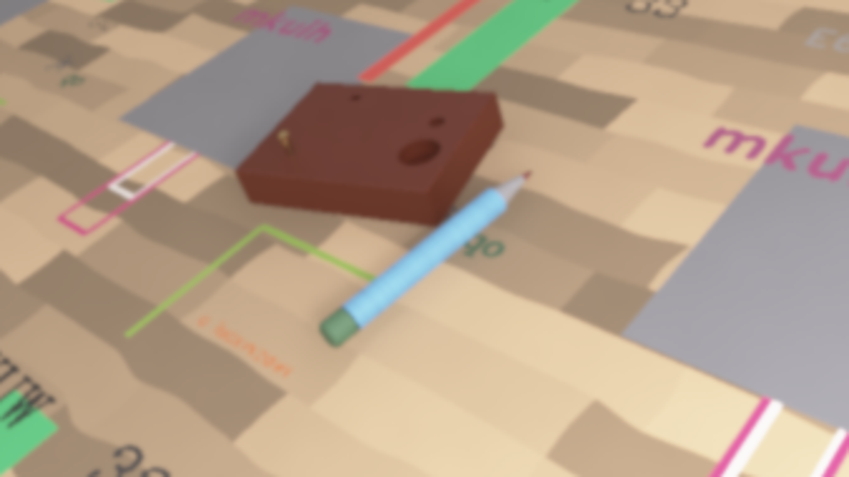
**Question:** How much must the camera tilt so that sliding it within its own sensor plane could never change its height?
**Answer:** 51 deg

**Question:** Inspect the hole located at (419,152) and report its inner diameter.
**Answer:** 1.9 cm

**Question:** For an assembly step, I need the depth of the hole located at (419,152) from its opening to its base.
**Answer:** 0.8 cm

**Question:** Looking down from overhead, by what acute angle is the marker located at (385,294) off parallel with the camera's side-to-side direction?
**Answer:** 42 deg

